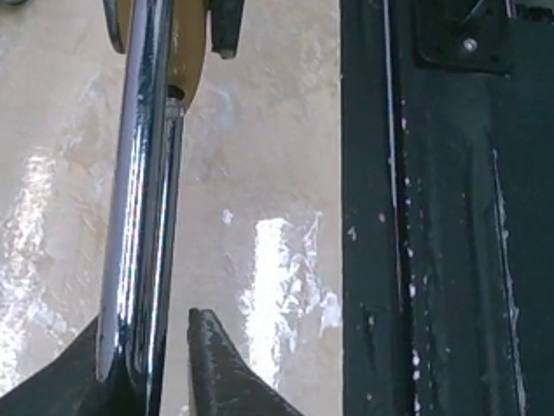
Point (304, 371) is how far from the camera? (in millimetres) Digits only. 384
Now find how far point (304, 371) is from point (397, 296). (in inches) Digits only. 3.1
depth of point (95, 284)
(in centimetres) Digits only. 37.2
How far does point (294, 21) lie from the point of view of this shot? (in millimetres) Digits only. 475
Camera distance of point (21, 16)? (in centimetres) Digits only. 42.4
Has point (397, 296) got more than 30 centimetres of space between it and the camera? yes
